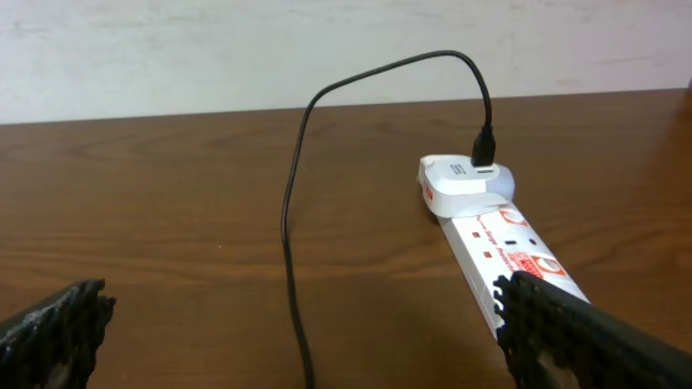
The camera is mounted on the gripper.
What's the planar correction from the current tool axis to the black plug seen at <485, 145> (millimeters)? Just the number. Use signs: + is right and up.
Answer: (157, -48)
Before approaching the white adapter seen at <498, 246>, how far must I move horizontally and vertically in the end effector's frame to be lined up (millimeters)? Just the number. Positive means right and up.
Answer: (154, -107)
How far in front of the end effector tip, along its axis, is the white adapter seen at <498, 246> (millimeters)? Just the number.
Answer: 179
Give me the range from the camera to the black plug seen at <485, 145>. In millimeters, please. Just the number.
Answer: 330
